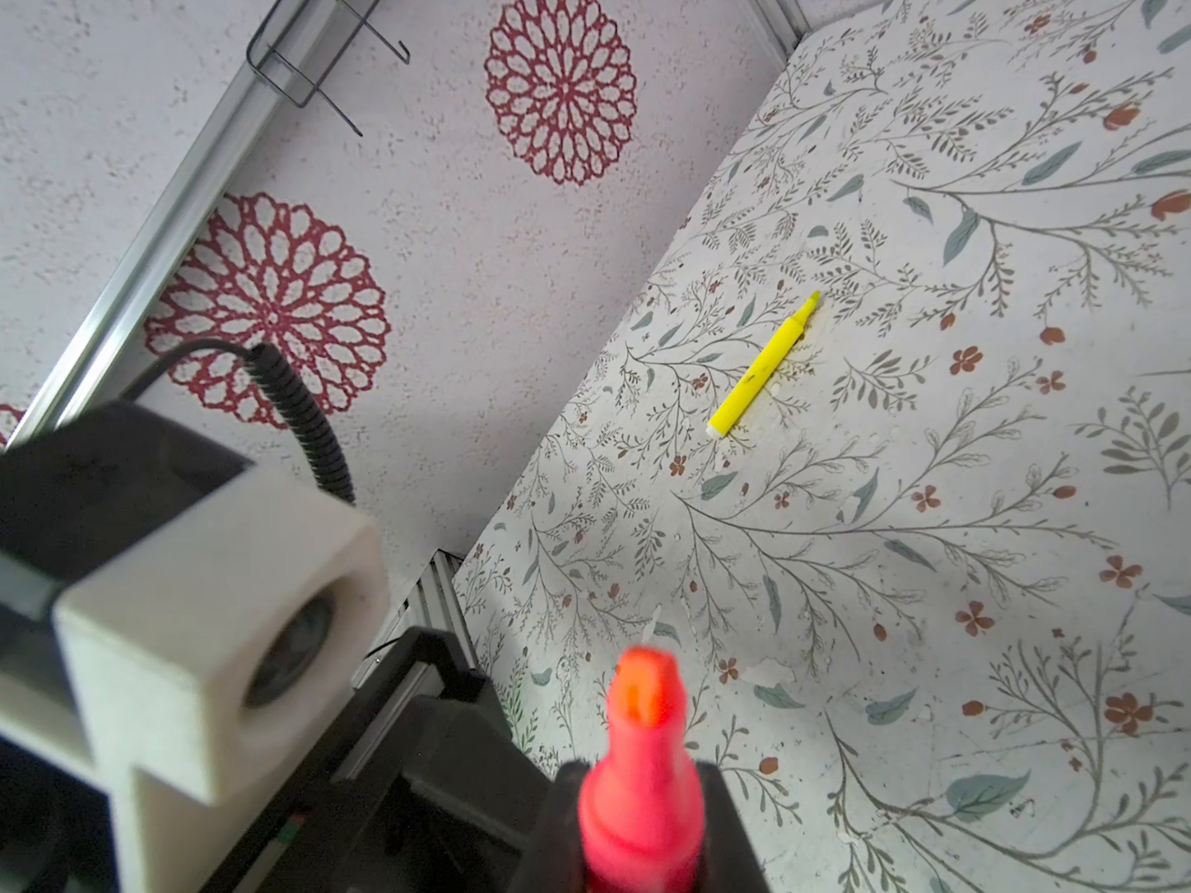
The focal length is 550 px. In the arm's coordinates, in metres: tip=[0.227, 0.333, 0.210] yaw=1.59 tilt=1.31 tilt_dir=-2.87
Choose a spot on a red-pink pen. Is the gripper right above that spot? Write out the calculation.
Red-pink pen: pixel (643, 817)
Spot straight below the gripper: (635, 795)
Offset right in the image ≈ 0.021 m
Offset up in the image ≈ -0.009 m
Image right, in the arm's axes = (cos(yaw), sin(yaw)) = (cos(1.59), sin(1.59)) = (-0.019, 1.000)
Image up, in the arm's axes = (-sin(yaw), cos(yaw)) = (-1.000, -0.019)
Move = offset right * image right + offset up * image up = 0.021 * (-0.019, 1.000) + (-0.009) * (-1.000, -0.019) = (0.009, 0.021) m
Goal = tip + move = (0.227, 0.333) + (0.009, 0.021) = (0.236, 0.354) m
Distance to move = sqrt(0.009^2 + 0.021^2) = 0.023 m
Lined up (within 0.02 m)? 0.023 >= 0.02, so no
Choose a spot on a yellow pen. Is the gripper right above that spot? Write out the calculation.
Yellow pen: pixel (774, 351)
Spot straight below the gripper: (635, 795)
Offset right in the image ≈ -0.016 m (measured in the arm's xy plane; from this camera angle, the point appears right of the landing spot)
Offset up in the image ≈ 0.309 m
Image right, in the arm's axes = (cos(yaw), sin(yaw)) = (cos(1.59), sin(1.59)) = (-0.019, 1.000)
Image up, in the arm's axes = (-sin(yaw), cos(yaw)) = (-1.000, -0.019)
Move = offset right * image right + offset up * image up = -0.016 * (-0.019, 1.000) + 0.309 * (-1.000, -0.019) = (-0.309, -0.022) m
Goal = tip + move = (0.227, 0.333) + (-0.309, -0.022) = (-0.082, 0.311) m
Distance to move = sqrt((-0.309)^2 + (-0.022)^2) = 0.310 m
Lined up (within 0.02 m)? 0.310 >= 0.02, so no
